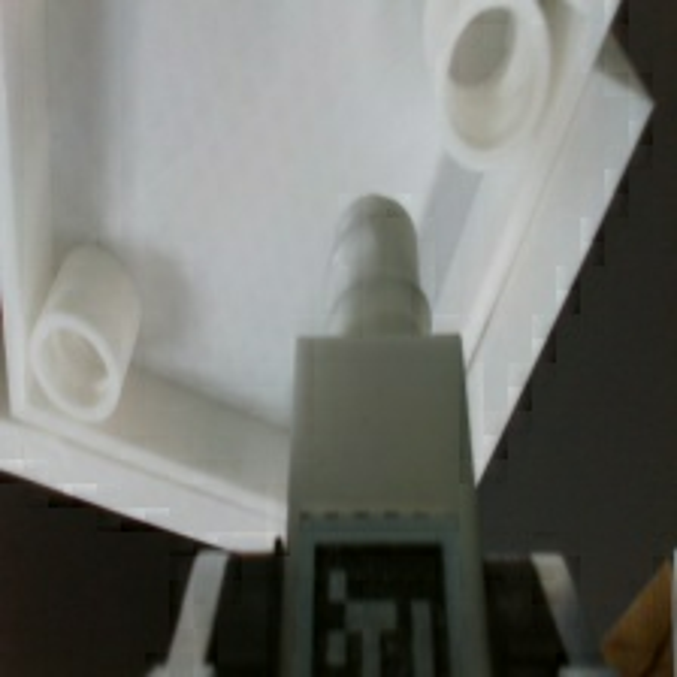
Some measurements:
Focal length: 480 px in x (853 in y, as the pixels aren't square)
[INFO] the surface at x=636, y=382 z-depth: 222 millimetres
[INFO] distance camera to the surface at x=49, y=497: 260 millimetres
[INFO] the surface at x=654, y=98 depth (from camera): 169 millimetres
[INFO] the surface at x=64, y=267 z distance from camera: 190 millimetres
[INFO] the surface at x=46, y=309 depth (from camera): 182 millimetres
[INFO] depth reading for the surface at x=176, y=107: 173 millimetres
